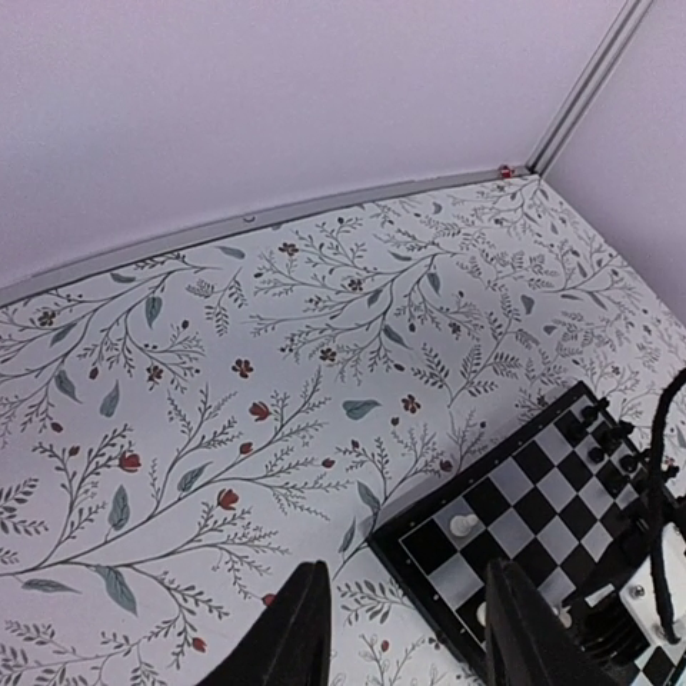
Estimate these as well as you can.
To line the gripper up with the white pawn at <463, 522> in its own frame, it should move 40 millimetres to the right and 179 millimetres down.
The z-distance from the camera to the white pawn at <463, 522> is 336 millimetres.
